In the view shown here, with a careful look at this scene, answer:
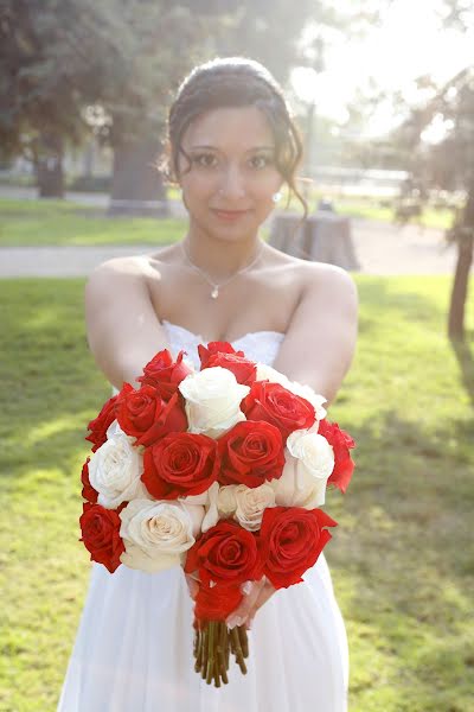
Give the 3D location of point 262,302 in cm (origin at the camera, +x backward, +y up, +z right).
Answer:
(-259, 18, 8)

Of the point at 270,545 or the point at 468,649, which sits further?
the point at 468,649

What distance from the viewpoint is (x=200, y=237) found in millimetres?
2637

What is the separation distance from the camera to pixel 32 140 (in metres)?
9.77

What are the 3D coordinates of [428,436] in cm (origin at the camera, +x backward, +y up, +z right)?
(-684, -70, 168)

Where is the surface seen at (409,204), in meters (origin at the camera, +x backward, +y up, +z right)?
(-8.73, 1.70, 1.94)

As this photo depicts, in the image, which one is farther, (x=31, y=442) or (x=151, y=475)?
(x=31, y=442)

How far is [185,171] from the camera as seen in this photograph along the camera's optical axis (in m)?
2.46

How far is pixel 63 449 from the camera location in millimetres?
6219

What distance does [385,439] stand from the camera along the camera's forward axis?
22.0 feet

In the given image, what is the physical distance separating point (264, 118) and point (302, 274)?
51 centimetres

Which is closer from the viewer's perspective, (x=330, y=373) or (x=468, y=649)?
(x=330, y=373)

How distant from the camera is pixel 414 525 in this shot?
5211 millimetres

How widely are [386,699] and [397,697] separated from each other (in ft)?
0.17

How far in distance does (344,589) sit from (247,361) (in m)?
2.95

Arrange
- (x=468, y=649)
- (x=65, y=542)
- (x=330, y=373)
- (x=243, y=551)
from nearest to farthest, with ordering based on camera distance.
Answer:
(x=243, y=551)
(x=330, y=373)
(x=468, y=649)
(x=65, y=542)

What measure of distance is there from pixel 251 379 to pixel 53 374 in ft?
22.0

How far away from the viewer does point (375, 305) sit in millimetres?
12078

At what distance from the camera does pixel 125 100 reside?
28.8ft

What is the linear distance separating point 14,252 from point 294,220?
5.71 m

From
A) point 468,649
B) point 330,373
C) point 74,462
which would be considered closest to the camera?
point 330,373

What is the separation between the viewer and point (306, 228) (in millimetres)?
14711

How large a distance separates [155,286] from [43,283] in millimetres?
10070
